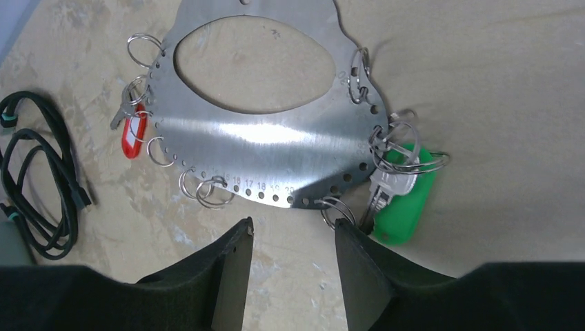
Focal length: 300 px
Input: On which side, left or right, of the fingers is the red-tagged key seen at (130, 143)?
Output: left
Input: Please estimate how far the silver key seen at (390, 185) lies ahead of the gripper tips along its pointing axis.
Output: approx. 0.6 centimetres
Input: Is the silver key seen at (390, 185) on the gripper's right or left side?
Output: right
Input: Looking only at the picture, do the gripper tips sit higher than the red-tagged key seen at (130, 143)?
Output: no
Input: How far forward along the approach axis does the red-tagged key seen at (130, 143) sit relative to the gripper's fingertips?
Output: approx. 9.4 centimetres
